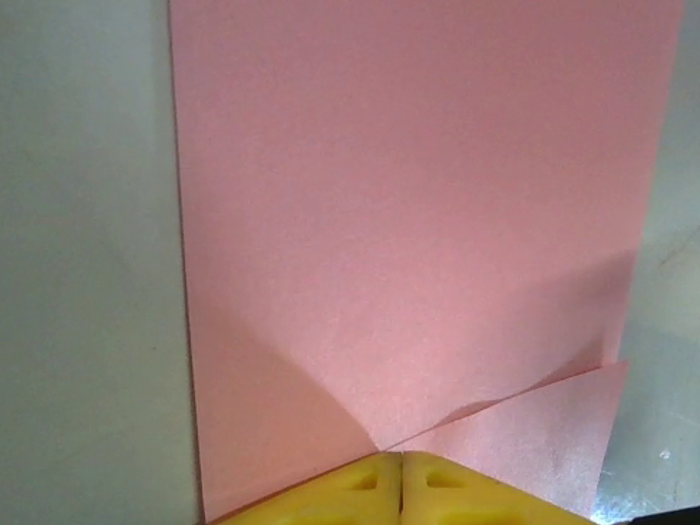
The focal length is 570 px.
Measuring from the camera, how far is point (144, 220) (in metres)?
0.059

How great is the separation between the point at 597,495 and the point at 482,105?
121 millimetres

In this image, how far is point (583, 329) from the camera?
0.399 ft

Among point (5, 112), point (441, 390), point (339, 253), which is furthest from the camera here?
point (441, 390)

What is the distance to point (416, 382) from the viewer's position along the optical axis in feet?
0.299

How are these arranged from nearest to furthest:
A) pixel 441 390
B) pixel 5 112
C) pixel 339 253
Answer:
pixel 5 112 → pixel 339 253 → pixel 441 390

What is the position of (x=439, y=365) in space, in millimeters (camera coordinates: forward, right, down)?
(94, 15, 17)

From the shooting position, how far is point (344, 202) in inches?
2.91

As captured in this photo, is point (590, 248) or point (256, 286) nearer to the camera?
point (256, 286)

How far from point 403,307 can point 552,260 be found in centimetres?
3.9

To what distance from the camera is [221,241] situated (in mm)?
65

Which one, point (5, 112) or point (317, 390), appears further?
point (317, 390)

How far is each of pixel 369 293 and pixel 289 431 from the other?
2.2cm

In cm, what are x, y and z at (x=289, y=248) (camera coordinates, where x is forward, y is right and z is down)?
(7.0, -0.7, -0.2)

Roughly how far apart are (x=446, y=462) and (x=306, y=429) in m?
0.022

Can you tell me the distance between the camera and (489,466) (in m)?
0.111

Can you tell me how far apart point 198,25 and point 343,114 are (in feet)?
0.065

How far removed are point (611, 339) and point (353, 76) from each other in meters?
0.097

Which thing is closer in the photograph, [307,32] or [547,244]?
[307,32]

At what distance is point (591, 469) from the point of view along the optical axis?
143 mm

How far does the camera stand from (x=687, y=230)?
144 mm

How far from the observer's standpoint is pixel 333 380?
0.263 feet

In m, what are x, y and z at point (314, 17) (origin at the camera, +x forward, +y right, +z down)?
(0.065, -0.004, -0.028)
